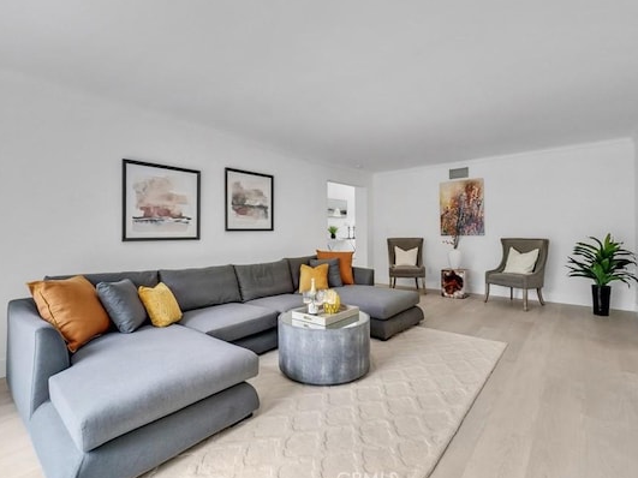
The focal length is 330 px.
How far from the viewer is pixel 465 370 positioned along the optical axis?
2736 millimetres

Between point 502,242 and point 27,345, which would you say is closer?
point 27,345

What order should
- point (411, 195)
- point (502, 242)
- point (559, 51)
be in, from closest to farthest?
point (559, 51), point (502, 242), point (411, 195)

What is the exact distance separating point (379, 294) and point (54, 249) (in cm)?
313

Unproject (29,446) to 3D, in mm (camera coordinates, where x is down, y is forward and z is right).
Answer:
(1139, 1864, -1591)

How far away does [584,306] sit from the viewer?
488 centimetres

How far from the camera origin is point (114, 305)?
8.20 ft

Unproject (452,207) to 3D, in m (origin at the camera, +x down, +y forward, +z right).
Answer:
(-0.59, 6.17, 2.48)

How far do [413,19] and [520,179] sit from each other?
4.44m

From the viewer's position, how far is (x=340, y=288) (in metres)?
4.14

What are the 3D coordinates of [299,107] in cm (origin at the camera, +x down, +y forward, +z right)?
(-135, 338, -19)

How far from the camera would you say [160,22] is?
2011mm

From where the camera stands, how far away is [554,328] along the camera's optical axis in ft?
12.6

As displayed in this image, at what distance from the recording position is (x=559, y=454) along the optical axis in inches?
68.5

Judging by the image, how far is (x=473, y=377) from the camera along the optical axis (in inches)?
103

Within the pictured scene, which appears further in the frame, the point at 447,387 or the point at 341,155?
the point at 341,155

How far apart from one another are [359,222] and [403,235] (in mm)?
962

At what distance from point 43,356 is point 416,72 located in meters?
3.10

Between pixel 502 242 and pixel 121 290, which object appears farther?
pixel 502 242

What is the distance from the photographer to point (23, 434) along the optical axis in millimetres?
1979

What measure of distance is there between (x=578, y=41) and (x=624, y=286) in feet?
13.3

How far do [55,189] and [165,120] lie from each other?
1290mm

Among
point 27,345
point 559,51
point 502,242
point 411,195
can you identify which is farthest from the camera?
point 411,195
